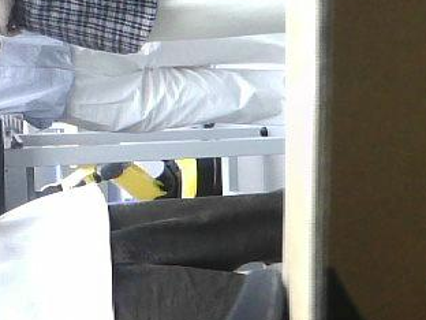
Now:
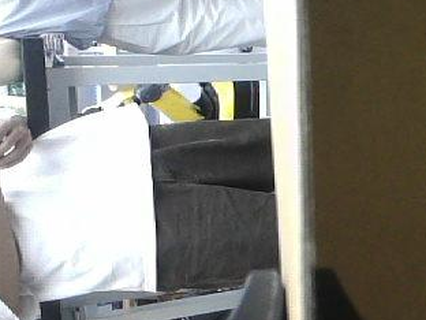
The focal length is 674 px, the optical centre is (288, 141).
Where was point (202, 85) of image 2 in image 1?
[164, 161]
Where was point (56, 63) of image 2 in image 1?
[15, 144]
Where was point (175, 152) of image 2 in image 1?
[134, 232]
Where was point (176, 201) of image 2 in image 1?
[135, 284]
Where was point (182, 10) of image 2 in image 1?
[144, 88]
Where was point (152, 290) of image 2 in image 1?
out of view
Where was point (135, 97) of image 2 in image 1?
[96, 174]
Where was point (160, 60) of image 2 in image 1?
[121, 138]
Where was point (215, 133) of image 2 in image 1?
[175, 211]
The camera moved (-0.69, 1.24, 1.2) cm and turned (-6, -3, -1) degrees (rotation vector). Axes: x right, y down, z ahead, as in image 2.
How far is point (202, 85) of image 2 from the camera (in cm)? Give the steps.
In image 1: (164, 161)
Lens distortion: small
Corrected for the turn = (164, 161) rotated by (6, 3, 1) degrees = (200, 89)
Disparity in y = 89 − 85 = 4 px, too small to triangulate
Estimated depth ≈ 296.5 cm
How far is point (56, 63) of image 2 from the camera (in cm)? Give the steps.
In image 1: (15, 144)
Lens distortion: small
Corrected for the turn = (15, 144) rotated by (6, 3, 1) degrees = (55, 69)
Disparity in y = 69 − 63 = 6 px, too small to triangulate
Estimated depth ≈ 148.4 cm
